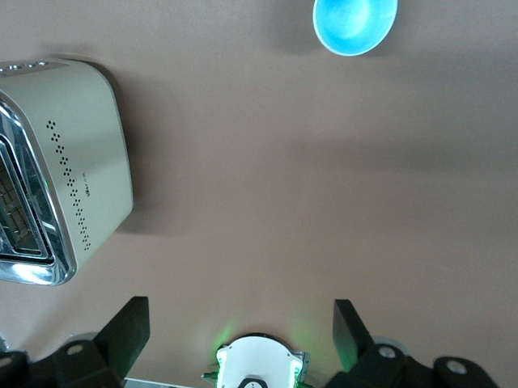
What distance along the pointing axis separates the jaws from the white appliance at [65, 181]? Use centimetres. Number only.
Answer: 18.6
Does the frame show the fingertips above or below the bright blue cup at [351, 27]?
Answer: below
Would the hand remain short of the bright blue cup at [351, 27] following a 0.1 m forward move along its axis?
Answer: yes
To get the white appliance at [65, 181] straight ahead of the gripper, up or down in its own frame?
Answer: up
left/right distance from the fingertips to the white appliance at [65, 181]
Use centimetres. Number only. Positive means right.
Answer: -20.6
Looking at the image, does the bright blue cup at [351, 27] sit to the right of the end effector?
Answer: yes
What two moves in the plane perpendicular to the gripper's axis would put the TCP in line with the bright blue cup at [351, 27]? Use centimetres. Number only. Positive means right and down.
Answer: [11.6, -24.4]
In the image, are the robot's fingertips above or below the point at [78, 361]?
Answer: above
